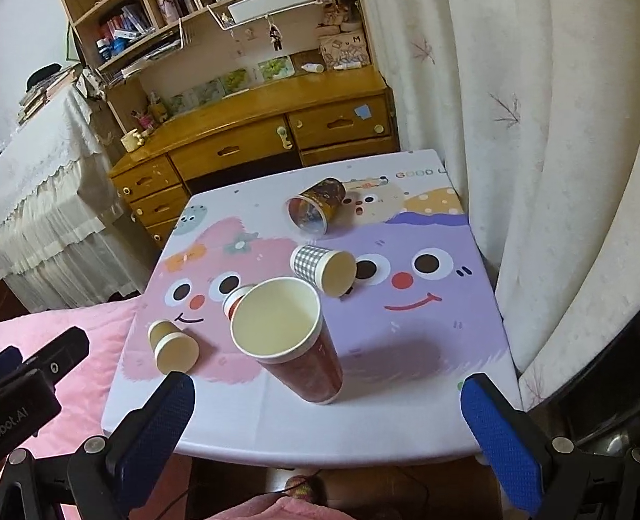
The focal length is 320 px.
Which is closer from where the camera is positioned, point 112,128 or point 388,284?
point 388,284

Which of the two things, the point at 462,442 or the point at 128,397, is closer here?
the point at 462,442

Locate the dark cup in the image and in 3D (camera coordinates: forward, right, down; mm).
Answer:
[315, 205], at (708, -11, -121)

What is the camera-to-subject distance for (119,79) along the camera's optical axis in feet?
5.038

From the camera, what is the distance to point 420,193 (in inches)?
31.41

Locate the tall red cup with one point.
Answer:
(309, 367)

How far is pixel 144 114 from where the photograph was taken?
6.464 ft

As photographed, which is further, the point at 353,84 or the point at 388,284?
the point at 353,84

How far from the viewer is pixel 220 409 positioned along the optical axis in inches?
20.69

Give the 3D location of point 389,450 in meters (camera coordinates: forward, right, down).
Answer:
(0.444, 0.112, 0.302)

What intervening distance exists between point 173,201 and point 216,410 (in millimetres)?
1617

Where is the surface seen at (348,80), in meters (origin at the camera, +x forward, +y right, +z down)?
(1.551, 0.151, -0.970)

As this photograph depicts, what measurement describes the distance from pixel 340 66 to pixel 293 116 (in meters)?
0.651

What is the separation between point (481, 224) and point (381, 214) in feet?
0.802

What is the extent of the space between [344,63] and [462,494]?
7.522 feet

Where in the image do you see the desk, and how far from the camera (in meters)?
(393, 430), 0.465 meters

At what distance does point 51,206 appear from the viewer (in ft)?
4.853

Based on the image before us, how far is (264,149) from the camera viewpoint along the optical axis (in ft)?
5.359

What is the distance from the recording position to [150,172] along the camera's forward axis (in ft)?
5.437

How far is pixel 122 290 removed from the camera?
2.053 m
